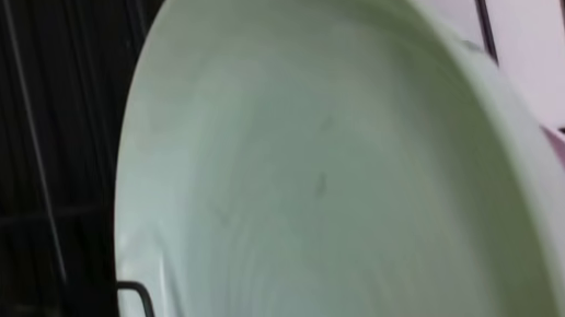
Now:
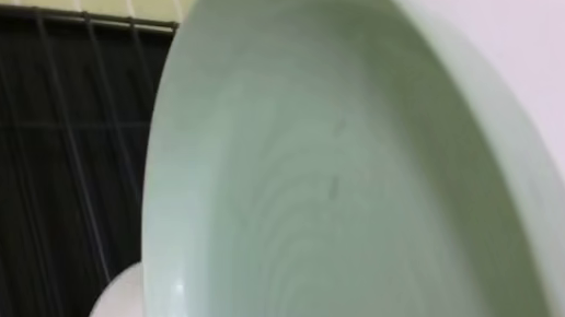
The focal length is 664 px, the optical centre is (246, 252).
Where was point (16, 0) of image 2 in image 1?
out of view
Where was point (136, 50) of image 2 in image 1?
out of view
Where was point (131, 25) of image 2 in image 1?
out of view
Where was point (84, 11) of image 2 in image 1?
out of view
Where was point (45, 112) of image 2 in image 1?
out of view
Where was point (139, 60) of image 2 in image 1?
out of view
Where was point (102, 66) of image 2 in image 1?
out of view
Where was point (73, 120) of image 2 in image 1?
out of view
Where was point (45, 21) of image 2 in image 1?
out of view
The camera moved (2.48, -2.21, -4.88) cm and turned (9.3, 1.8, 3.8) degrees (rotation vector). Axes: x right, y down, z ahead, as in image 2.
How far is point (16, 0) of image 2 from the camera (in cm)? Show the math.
Match in image 1: out of view, so can't triangulate
Depth ~ 39.6 cm
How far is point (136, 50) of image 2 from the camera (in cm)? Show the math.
Match in image 1: out of view, so can't triangulate
Depth ~ 43.2 cm
